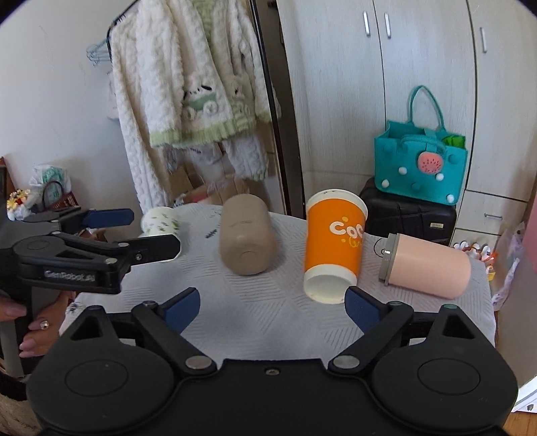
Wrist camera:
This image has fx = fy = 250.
Which object, the beige tumbler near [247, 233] or the teal bag near [422, 164], has the smaller real-world dimensions? Format: JSON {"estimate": "beige tumbler"}
Across the image, toward the teal bag near [422, 164], which way does the beige tumbler need to go? Left or right? Format: JSON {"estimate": "right"}
The direction from the beige tumbler to the teal bag near [422, 164] in the image: down or up? Format: JSON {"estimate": "up"}
Is the beige tumbler farther from or closer to the camera than the teal bag near [422, 164]? State which. Format: JSON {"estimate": "closer"}
Horizontal direction for moving the teal bag near [422, 164] to the orange paper cup? (left/right)
Format: JSON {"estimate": "left"}
For grasp planning: is the width of the orange paper cup less than 5 inches? Format: JSON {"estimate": true}
